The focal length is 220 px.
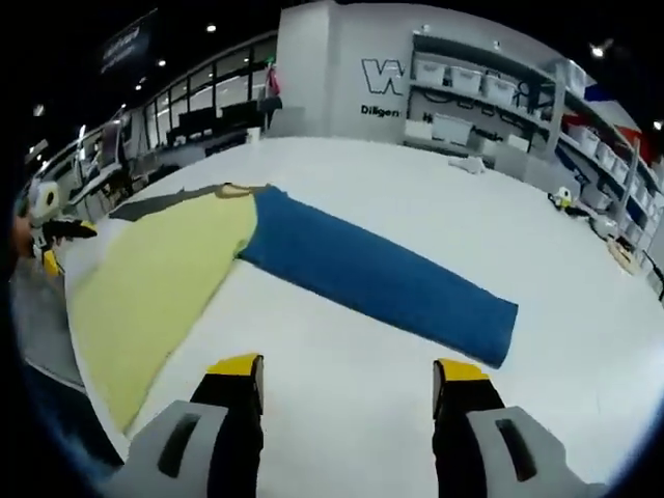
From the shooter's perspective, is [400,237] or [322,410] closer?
[322,410]

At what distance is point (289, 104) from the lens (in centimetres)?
212.5

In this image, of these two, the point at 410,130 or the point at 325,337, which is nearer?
the point at 325,337

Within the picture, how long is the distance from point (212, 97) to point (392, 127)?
380.4 centimetres

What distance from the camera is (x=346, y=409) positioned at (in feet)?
0.40

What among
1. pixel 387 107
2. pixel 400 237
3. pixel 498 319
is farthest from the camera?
pixel 387 107

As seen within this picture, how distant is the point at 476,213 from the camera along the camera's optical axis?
367 mm

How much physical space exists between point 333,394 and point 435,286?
144 mm

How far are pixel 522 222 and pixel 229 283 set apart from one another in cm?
54.7

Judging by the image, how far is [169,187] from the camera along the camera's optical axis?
485 mm

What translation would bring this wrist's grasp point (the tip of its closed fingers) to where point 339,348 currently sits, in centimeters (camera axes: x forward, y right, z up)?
(3.2, -1.5, -1.2)

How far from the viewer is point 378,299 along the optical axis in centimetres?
19.7

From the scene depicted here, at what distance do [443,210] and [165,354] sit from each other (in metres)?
0.44

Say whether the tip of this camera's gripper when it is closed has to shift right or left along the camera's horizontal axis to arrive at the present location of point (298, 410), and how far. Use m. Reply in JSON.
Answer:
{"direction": "left", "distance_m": 0.042}

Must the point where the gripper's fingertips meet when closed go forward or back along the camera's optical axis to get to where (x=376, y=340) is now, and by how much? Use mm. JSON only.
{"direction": "forward", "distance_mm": 38}

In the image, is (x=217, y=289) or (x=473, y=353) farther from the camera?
(x=217, y=289)

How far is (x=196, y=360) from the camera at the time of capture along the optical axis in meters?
0.14

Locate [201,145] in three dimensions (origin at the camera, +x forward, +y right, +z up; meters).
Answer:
(1.691, -1.470, 1.184)

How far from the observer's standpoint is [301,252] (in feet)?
0.81

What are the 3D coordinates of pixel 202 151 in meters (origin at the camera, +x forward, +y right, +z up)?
(1.737, -1.472, 1.129)

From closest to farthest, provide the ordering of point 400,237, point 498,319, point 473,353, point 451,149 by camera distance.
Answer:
1. point 473,353
2. point 498,319
3. point 400,237
4. point 451,149

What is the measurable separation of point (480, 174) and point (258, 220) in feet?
2.51

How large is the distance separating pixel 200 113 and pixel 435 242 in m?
3.27

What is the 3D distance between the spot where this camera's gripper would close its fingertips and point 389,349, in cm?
4.2

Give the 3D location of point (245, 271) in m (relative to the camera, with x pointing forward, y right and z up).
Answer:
(0.222, -0.107, -0.012)

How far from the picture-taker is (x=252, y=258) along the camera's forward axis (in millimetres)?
232

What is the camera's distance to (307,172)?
491 mm
